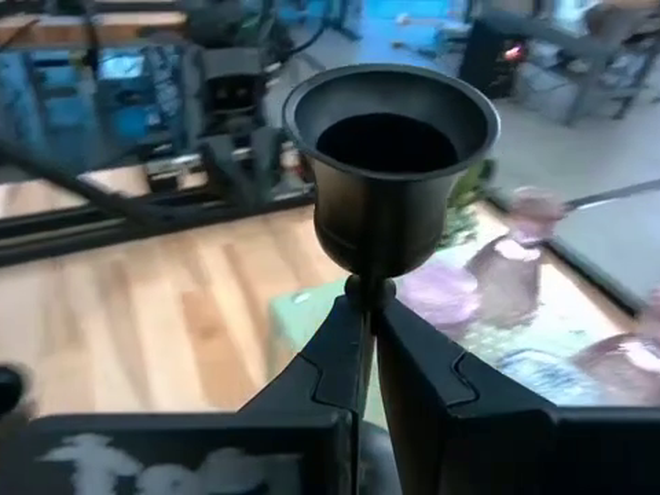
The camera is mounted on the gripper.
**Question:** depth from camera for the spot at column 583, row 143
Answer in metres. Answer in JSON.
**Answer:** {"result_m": 3.002}

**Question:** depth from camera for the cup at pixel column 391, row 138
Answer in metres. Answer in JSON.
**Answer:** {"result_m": 0.105}

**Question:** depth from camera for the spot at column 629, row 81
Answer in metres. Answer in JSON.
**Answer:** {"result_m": 3.415}

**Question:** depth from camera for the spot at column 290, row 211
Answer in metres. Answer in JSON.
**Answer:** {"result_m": 0.657}

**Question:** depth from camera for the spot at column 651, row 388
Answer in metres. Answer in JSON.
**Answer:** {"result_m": 0.255}

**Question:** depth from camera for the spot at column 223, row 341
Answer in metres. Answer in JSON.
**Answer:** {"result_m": 0.469}

